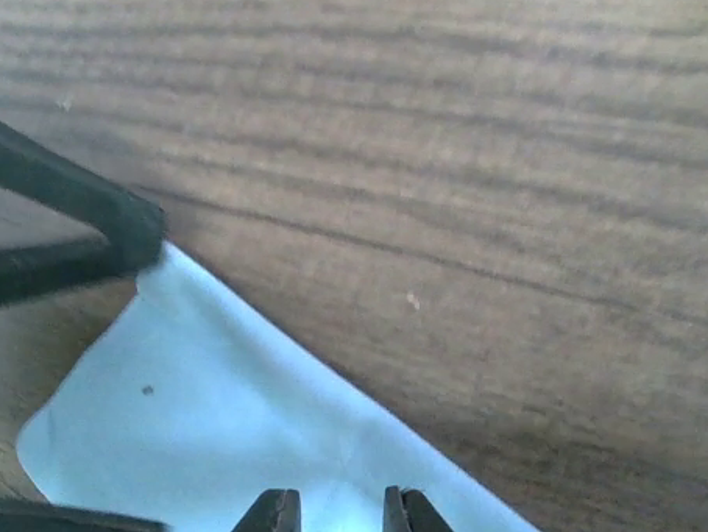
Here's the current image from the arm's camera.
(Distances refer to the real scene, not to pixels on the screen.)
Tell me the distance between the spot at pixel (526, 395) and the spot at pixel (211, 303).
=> 78 millimeters
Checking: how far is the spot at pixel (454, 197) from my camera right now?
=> 148 millimeters
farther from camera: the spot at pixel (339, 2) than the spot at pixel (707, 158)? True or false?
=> True
